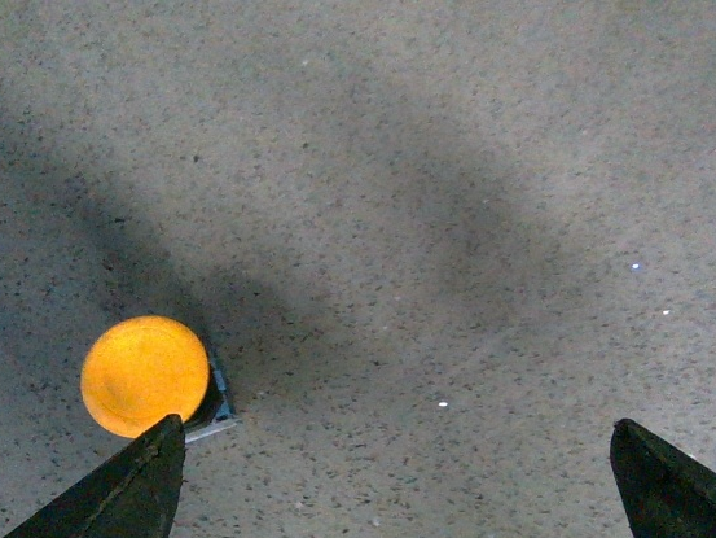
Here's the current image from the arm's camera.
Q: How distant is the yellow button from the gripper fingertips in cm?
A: Approximately 9.6 centimetres.
